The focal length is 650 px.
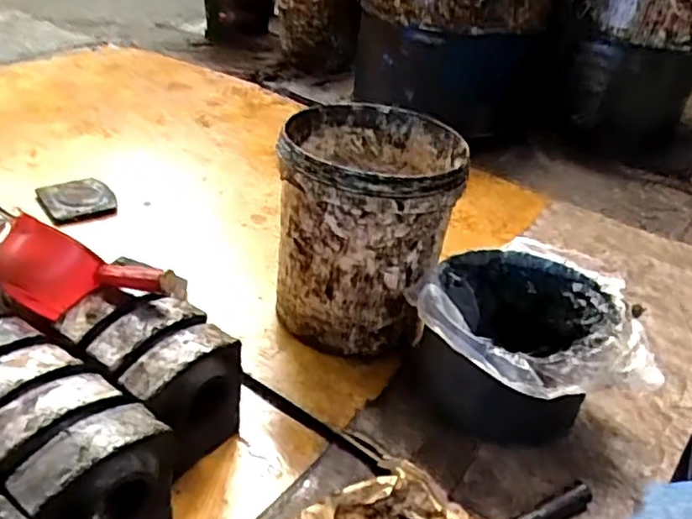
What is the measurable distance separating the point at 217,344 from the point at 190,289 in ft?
1.081

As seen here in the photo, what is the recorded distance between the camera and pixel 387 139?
3.540 ft

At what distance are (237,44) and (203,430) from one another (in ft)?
4.759

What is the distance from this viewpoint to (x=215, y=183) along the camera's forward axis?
141.3cm

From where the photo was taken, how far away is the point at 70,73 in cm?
183.0

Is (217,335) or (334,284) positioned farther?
(334,284)

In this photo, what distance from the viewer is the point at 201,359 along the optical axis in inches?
31.10

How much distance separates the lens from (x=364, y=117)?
1061 mm

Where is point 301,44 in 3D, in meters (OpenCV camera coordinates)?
(-0.126, -0.600, 1.820)

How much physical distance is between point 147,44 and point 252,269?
1.241m

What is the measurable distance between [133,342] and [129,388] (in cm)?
6.6

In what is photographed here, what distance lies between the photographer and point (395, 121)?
105.2 cm

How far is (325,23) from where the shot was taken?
1763mm

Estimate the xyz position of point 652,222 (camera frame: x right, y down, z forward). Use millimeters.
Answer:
(641, -78, 1364)

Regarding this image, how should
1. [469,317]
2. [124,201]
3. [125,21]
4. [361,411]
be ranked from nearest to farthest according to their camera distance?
1. [361,411]
2. [469,317]
3. [124,201]
4. [125,21]

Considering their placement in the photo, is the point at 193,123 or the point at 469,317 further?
the point at 193,123

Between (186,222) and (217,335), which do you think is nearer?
(217,335)

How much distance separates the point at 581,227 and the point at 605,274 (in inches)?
14.33

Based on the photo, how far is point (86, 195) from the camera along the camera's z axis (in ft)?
4.297

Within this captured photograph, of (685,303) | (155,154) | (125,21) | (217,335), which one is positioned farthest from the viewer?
(125,21)

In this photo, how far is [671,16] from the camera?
1.258 meters

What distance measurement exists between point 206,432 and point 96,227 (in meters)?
0.583

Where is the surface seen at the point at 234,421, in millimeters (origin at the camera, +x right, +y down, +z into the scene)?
(-150, 219, 880)
